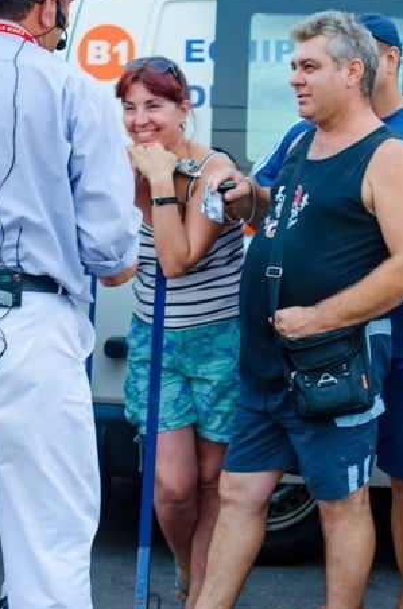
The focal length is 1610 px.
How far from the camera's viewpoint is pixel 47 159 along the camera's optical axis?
146 inches

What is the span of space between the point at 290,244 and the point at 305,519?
162cm

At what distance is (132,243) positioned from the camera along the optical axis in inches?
155

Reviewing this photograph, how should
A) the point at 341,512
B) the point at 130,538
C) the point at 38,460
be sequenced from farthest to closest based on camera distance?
the point at 130,538, the point at 341,512, the point at 38,460

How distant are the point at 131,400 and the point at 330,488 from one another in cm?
76

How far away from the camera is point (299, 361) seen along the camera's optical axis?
4.39 m

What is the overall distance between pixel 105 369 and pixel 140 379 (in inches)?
30.4

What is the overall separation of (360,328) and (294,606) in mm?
1366

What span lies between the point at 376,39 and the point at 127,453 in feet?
5.86

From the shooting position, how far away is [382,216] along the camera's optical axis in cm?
426

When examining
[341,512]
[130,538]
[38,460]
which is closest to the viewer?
[38,460]

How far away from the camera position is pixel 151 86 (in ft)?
15.3

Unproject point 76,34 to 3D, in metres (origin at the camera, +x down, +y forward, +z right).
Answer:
(-0.94, 5.62, -0.44)

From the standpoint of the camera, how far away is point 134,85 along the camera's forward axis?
4.69 meters

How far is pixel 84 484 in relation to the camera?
384 cm

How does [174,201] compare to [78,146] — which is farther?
[174,201]

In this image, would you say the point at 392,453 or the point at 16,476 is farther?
the point at 392,453

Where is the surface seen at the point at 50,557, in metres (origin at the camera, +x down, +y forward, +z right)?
(0.59, 3.79, -0.35)

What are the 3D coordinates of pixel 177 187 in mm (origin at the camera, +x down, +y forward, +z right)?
(-340, 4689, -71)

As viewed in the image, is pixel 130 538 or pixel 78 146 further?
pixel 130 538

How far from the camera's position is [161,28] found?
5563mm

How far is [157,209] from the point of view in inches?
180

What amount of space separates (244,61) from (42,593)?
2.32 metres
